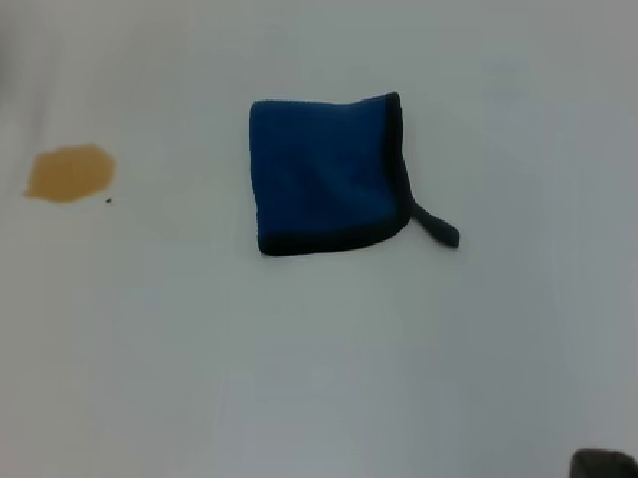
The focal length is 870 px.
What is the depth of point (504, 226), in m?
0.56
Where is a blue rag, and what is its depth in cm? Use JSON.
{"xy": [319, 174], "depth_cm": 58.3}
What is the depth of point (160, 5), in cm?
69.3
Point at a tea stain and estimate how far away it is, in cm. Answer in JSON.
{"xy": [68, 172], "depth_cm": 61.0}
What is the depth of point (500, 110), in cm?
61.7
